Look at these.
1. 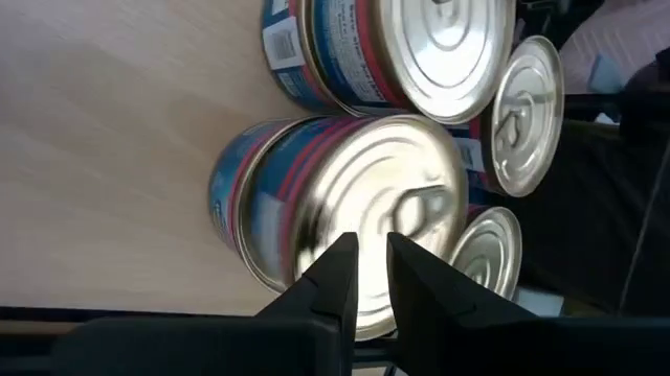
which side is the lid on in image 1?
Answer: Right
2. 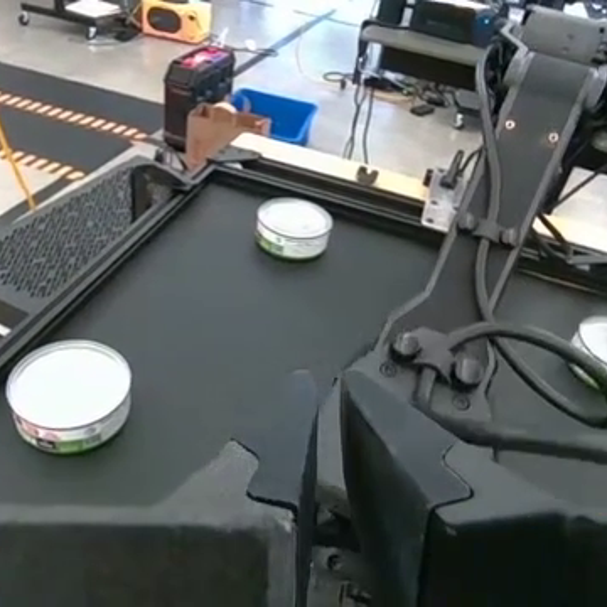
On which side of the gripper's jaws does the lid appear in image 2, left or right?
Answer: Left
